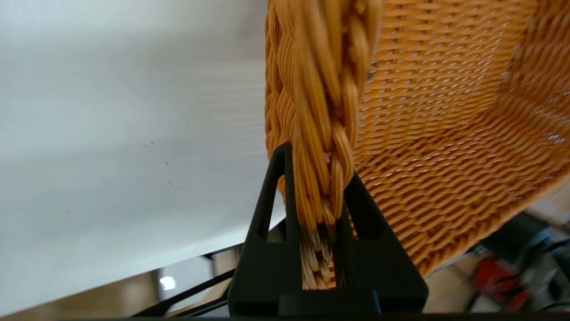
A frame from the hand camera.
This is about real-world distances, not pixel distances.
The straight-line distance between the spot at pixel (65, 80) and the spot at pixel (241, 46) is 10.5 cm.
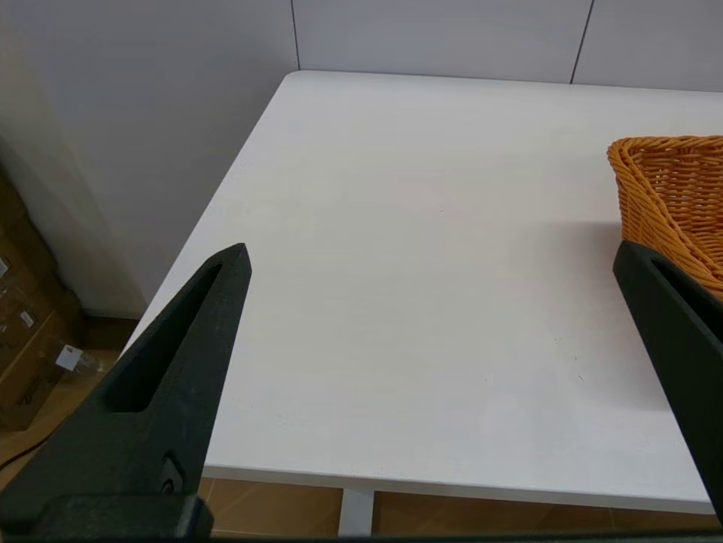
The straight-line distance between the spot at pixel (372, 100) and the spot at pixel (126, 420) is 61.6 cm.
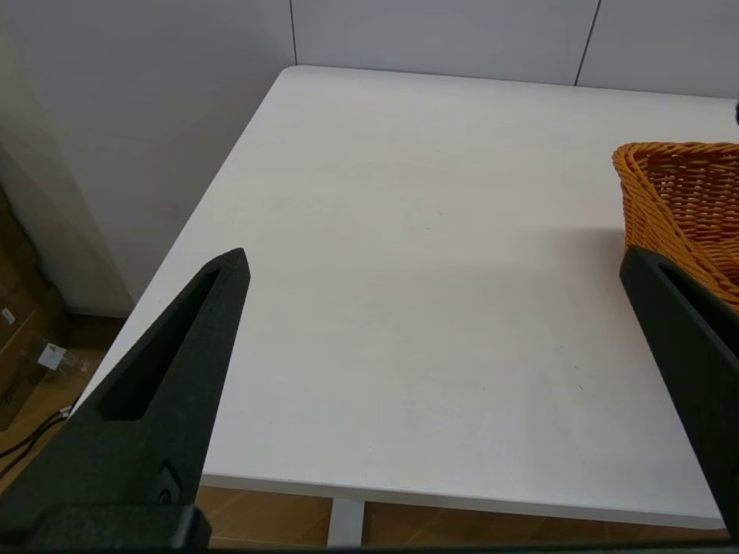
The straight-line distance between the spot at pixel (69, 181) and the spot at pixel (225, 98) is 37.2 cm.
